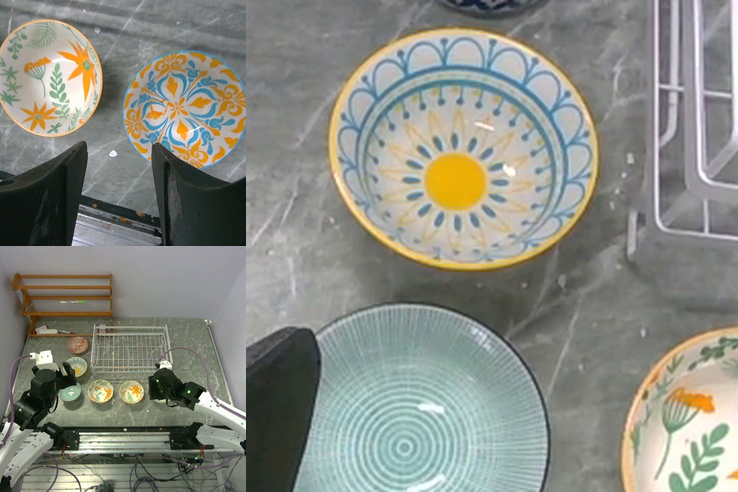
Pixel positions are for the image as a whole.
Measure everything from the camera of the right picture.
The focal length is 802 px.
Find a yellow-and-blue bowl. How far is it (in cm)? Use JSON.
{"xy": [463, 146], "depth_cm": 41.3}
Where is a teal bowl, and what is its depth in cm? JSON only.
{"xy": [420, 447], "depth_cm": 35.6}
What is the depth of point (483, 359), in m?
0.342
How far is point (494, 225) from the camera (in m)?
0.403
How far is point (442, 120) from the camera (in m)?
0.412
